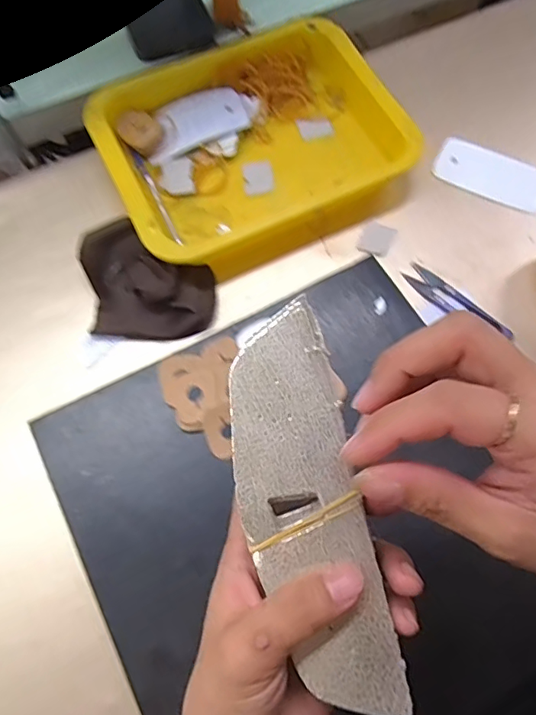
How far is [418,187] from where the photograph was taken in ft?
1.615

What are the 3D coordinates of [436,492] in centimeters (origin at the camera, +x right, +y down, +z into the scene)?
(6.0, 4.8, 19.0)

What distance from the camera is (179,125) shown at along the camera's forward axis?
1.624ft

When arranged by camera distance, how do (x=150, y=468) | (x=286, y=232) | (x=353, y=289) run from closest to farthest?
(x=150, y=468) → (x=353, y=289) → (x=286, y=232)

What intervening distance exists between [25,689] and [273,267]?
1.162ft

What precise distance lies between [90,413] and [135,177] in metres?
0.197

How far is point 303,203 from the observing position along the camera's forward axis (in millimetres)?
482

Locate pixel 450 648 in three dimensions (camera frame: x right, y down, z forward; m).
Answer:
(0.123, 0.197, 0.362)

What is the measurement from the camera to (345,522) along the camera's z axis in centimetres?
22.5

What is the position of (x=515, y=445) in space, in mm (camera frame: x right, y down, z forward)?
(81, 29, 176)

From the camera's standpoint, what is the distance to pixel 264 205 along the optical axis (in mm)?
482

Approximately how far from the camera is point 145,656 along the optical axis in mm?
341

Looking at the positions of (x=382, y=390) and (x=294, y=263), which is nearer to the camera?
(x=382, y=390)

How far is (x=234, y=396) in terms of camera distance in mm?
236

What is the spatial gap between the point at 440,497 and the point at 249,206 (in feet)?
1.160

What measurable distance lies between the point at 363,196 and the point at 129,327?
0.778ft

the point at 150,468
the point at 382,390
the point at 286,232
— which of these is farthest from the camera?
the point at 286,232

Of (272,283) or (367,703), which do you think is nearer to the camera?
(367,703)

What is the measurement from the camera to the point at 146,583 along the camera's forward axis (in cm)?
35.8

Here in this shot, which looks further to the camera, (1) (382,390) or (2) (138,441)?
(2) (138,441)

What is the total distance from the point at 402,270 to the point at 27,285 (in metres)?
0.321

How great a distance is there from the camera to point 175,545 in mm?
366

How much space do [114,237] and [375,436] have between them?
339 millimetres
